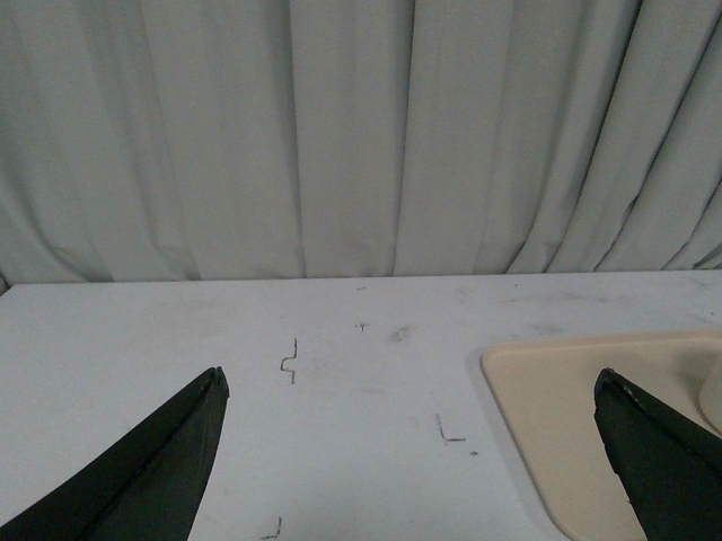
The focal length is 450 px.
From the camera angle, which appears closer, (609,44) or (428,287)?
(609,44)

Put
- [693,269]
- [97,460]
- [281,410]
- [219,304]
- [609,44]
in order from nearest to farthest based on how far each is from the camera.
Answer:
[97,460]
[281,410]
[609,44]
[219,304]
[693,269]

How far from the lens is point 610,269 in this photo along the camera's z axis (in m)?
0.64

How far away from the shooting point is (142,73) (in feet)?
1.49

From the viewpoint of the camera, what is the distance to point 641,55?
0.46 meters

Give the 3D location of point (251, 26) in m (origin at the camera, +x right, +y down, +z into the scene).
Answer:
(-0.105, -0.241, 0.428)

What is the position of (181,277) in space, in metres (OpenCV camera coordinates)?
(-0.246, 0.000, 0.615)

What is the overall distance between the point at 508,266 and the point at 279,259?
0.32 metres

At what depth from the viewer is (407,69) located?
1.508ft

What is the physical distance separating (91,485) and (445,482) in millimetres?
340

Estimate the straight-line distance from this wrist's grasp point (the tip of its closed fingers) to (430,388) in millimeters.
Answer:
363

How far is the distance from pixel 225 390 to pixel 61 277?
2.072ft

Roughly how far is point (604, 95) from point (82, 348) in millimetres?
644

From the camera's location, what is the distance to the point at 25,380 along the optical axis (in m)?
0.46

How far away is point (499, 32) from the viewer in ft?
1.44

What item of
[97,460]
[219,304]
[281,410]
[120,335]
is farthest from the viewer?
[219,304]

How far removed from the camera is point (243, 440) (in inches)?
15.52

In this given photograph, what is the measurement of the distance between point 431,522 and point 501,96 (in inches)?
16.35

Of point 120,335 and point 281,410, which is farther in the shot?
point 120,335

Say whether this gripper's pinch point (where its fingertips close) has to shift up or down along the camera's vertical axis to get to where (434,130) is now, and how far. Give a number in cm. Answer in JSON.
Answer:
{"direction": "up", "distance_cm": 18.2}

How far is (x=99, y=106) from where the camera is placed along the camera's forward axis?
0.46 metres

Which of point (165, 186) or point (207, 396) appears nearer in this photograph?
point (207, 396)

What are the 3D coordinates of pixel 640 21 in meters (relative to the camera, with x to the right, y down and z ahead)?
(0.281, -0.258, 0.449)

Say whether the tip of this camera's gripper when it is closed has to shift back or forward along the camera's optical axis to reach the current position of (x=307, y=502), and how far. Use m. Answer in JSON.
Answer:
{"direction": "forward", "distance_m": 0.243}

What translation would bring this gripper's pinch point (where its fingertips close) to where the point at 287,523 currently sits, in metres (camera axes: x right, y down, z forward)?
(-0.063, 0.160, 0.228)

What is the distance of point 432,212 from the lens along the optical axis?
55.6 centimetres

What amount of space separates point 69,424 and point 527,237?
1.820 feet
